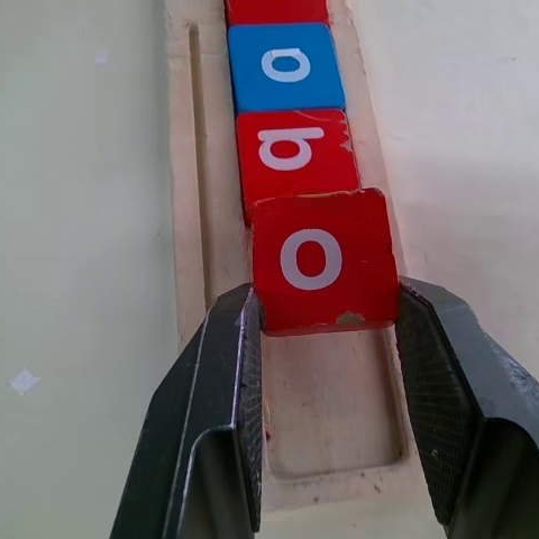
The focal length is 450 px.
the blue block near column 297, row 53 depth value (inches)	5.2
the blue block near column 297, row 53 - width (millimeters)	31
